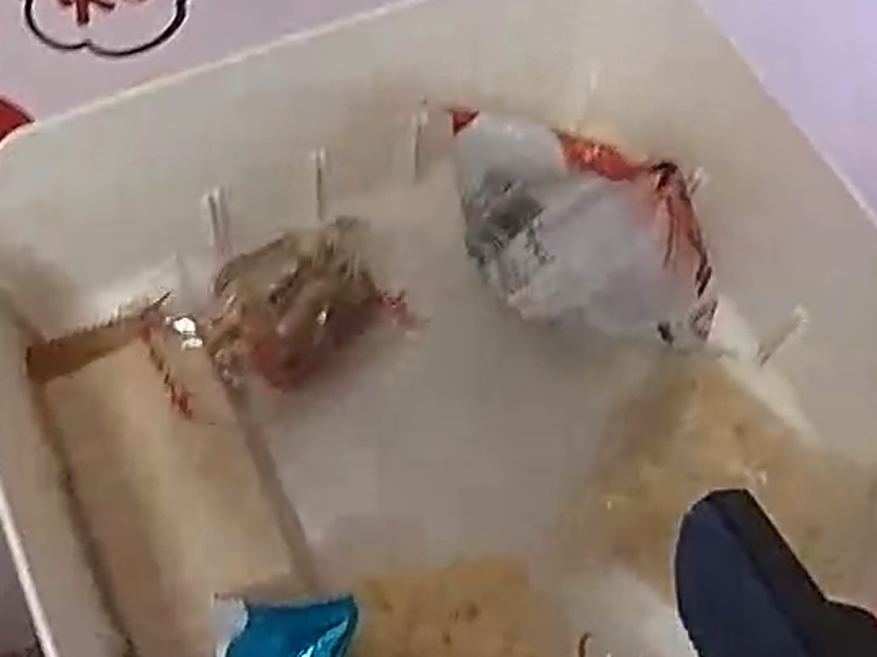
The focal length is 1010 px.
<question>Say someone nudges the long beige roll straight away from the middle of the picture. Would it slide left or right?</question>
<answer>Left</answer>
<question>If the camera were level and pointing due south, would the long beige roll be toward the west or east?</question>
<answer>East</answer>
